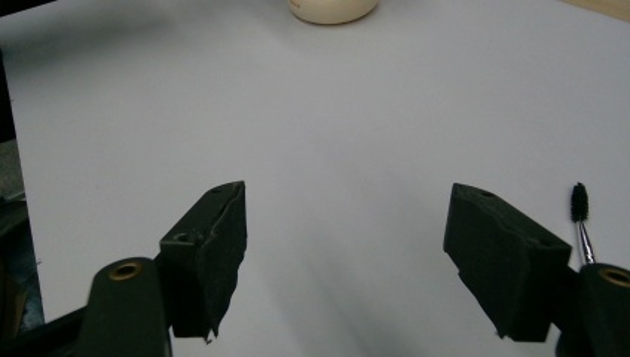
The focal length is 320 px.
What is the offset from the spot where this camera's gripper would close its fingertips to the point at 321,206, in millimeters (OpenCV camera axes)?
(-4, 11, 92)

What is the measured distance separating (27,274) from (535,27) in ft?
1.722

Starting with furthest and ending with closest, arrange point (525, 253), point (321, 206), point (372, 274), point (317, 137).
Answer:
1. point (317, 137)
2. point (321, 206)
3. point (372, 274)
4. point (525, 253)

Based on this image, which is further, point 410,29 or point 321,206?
point 410,29

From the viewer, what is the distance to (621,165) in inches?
7.81

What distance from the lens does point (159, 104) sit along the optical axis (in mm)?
287

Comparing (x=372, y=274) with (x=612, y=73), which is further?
(x=612, y=73)

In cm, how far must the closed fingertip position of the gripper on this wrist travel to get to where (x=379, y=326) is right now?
8.4

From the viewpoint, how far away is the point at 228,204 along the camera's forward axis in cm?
8.5

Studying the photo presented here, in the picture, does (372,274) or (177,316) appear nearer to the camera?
(177,316)

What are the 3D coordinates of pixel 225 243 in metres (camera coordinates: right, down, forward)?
(-0.022, 0.016, 0.080)

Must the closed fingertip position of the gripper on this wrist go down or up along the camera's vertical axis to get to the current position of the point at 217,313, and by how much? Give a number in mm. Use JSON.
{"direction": "down", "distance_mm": 25}

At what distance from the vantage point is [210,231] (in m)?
0.073

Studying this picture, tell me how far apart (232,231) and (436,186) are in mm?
154

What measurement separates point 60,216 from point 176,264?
0.213 m

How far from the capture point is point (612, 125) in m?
0.218

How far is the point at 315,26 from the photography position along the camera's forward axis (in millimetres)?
339

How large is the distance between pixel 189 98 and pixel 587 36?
35.6 centimetres

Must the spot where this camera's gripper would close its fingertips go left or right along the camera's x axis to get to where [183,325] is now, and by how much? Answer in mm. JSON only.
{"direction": "left", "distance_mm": 38}

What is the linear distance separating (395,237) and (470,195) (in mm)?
100

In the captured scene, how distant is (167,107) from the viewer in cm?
28.3

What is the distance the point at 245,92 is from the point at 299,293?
0.183 m

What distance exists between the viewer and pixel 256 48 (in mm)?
326

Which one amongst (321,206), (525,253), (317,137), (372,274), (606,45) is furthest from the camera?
(606,45)

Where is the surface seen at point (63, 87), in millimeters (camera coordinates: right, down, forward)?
(-252, -91, 321)

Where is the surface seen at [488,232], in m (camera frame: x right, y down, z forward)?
(0.043, 0.013, 0.080)

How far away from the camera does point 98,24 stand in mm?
397
